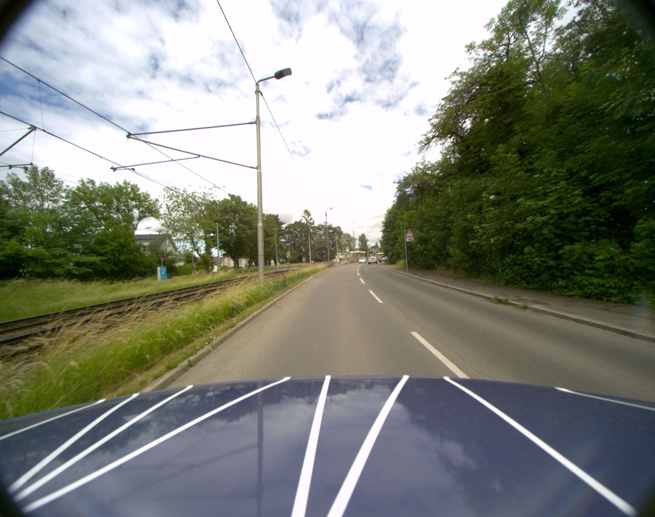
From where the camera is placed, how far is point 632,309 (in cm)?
556

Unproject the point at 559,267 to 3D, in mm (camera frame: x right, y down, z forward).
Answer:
(7146, 214, 7111)

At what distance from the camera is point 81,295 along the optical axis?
14422 millimetres

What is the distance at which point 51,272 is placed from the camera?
26224 mm

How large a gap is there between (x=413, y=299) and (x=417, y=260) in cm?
1294

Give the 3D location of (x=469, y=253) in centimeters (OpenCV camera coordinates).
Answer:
(745, -39, 1219)

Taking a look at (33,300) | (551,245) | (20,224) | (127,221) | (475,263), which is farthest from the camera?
(127,221)

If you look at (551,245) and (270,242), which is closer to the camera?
(551,245)

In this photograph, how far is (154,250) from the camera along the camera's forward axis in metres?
44.1

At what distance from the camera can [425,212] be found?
17.2 m

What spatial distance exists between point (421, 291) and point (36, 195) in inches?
1947

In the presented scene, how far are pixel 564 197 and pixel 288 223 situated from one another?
249 feet

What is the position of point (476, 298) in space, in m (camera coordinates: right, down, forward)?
(5.43, 1.37, 8.43)

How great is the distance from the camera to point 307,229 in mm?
75850

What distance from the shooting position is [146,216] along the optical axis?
139 feet

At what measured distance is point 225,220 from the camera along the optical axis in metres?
36.7

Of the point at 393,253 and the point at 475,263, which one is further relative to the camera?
the point at 393,253

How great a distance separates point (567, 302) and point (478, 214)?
6.95m

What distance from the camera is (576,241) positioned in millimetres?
6597

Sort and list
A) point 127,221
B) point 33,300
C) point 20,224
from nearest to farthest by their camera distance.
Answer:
1. point 33,300
2. point 20,224
3. point 127,221

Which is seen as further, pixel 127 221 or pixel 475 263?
pixel 127 221

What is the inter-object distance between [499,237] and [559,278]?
244 cm

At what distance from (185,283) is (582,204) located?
25304 millimetres
